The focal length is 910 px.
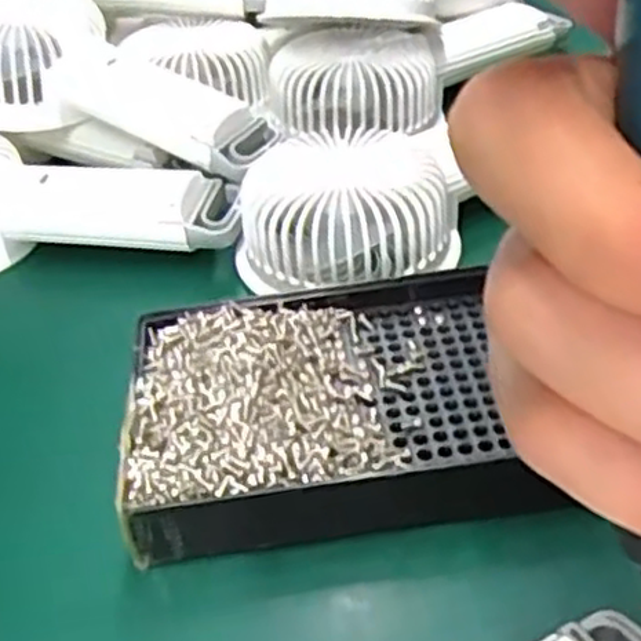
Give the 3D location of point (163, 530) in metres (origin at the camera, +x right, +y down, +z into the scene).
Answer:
(-0.044, 0.059, 0.255)

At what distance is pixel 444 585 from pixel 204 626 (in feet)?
0.216

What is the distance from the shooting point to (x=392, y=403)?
28.6cm

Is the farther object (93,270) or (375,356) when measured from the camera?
(93,270)

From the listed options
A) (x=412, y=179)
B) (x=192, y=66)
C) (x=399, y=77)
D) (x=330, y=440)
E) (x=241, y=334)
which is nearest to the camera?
(x=330, y=440)

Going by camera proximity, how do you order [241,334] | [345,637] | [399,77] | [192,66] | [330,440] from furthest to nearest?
[192,66], [399,77], [241,334], [330,440], [345,637]

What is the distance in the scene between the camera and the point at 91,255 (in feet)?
1.235

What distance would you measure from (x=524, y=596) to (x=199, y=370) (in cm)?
11.7

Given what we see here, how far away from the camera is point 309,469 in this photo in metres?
0.261

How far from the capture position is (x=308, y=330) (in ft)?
1.011

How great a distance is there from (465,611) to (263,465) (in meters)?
0.067

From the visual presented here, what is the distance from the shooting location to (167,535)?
0.257 m

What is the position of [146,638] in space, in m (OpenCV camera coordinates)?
(-0.047, 0.086, 0.247)

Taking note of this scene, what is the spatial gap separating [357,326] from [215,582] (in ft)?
0.331

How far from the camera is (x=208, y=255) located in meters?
0.367

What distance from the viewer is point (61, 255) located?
379 millimetres

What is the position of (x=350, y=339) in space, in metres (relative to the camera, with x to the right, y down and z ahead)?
(0.010, 0.007, 0.311)

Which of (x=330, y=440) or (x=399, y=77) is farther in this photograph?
(x=399, y=77)

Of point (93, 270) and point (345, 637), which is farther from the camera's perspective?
point (93, 270)

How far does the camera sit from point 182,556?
0.859 feet

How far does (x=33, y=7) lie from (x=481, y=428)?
285 mm

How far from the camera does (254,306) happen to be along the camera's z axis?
1.038 ft

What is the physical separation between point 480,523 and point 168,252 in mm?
174
